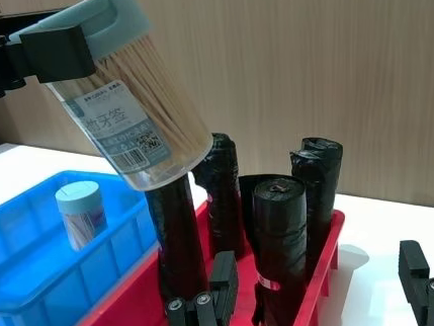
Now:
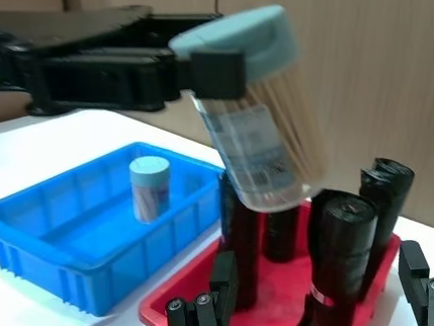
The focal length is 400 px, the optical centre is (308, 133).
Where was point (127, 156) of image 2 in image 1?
[54, 186]
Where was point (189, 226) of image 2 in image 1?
[131, 244]
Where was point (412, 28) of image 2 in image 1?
[322, 10]
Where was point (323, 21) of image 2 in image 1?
[236, 17]
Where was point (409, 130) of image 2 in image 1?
[338, 109]
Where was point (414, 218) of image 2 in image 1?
[360, 194]
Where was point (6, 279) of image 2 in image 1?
out of view
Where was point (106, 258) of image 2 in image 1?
[36, 292]
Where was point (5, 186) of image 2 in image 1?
out of view
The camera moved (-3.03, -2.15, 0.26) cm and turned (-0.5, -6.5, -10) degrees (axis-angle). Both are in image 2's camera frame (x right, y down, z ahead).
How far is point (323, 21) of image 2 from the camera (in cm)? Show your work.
In image 1: (236, 17)
Lens distortion: small
Corrected for the turn = (236, 17) rotated by (0.5, 6.5, 10) degrees = (303, 8)
Disparity in x = 303 - 323 = -20 px
Pixels from centre = 303 - 308 = -5 px
Depth = (focal length × move right - pixels from centre × move ahead) / disparity = (400 × (-3.03) - (-5) × 0.26) / (-20) = (-1212 - (-1.3)) / (-20) = -1210.7 / (-20) = 60.5 cm
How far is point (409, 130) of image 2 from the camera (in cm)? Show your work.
In image 1: (338, 109)
Lens distortion: small
Corrected for the turn = (338, 109) rotated by (0.5, 6.5, 10) degrees = (388, 115)
Disparity in x = 388 - 409 = -21 px
Pixels from centre = 388 - 308 = 80 px
Depth = (focal length × move right - pixels from centre × move ahead) / disparity = (400 × (-3.03) - 80 × 0.26) / (-21) = (-1212 - 20.8) / (-21) = -1232.8 / (-21) = 58.7 cm
